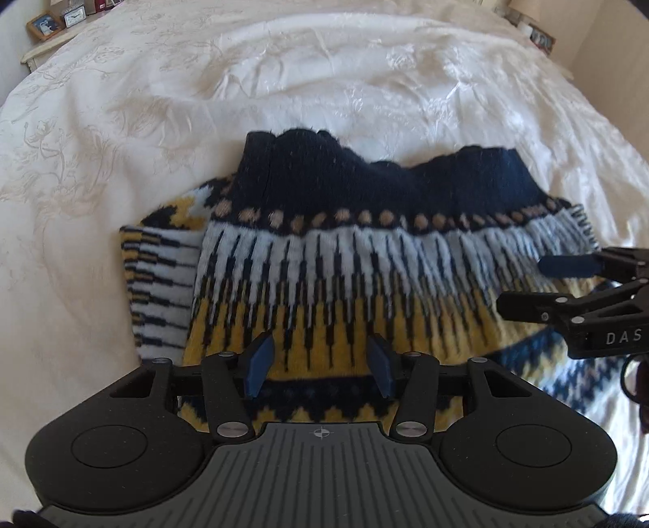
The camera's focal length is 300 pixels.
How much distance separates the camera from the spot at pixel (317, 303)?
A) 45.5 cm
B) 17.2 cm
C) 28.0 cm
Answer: B) 17.2 cm
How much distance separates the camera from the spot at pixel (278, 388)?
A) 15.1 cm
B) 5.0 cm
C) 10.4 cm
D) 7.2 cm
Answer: A) 15.1 cm
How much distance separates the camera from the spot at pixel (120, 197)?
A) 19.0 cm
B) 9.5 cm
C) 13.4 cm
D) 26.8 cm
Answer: A) 19.0 cm
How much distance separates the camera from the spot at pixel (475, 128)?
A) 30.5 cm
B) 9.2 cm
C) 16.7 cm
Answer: A) 30.5 cm
